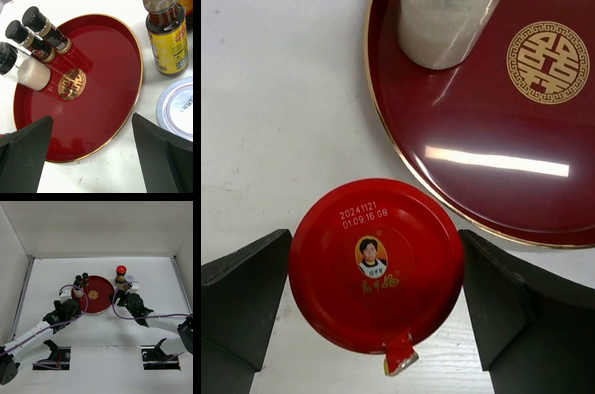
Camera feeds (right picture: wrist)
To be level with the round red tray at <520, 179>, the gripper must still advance 9.4 cm.
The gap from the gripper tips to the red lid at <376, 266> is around 3.5 cm.
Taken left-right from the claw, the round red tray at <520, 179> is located 11.5 cm to the right.
